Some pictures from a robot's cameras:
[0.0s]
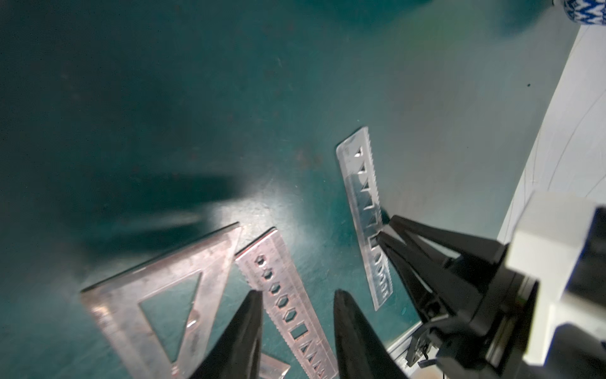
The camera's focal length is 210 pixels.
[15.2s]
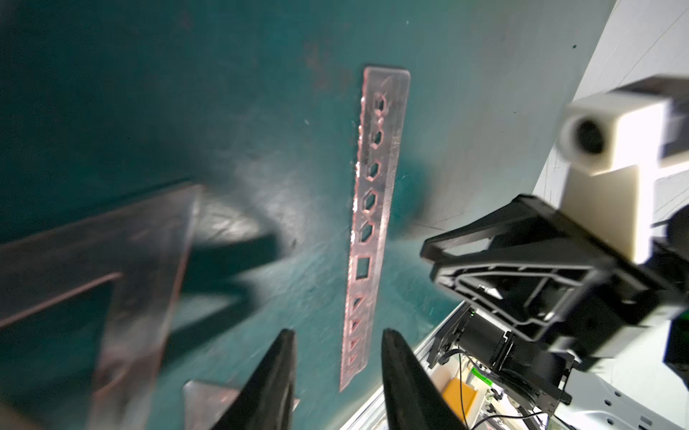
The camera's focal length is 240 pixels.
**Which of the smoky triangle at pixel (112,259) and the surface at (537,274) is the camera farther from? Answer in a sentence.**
The surface at (537,274), it's more distant.

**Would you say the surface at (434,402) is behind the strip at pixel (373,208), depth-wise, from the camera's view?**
No

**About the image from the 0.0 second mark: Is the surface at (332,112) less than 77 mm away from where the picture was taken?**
No

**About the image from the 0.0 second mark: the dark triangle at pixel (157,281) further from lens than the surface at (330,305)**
No

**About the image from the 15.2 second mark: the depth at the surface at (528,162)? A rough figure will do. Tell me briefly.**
Somewhere near 382 mm.

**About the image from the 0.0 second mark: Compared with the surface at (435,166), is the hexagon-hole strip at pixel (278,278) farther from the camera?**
No

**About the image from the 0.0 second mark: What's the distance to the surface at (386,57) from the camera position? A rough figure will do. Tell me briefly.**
147 mm.

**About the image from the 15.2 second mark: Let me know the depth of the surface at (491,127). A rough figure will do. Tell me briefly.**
213 mm from the camera.

